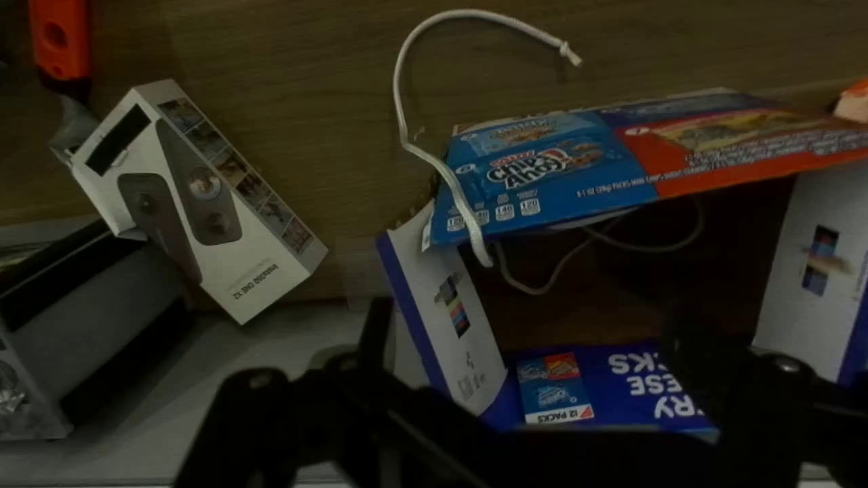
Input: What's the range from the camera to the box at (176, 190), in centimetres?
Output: 47.5
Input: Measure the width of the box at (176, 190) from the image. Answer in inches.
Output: 4.8
